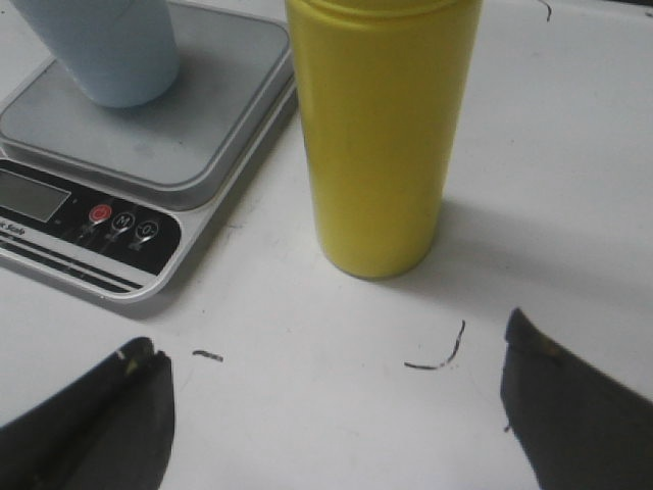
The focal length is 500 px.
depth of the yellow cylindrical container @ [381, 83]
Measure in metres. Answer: ~0.157m
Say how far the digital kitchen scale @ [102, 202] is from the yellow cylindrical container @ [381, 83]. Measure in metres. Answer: ~0.184m
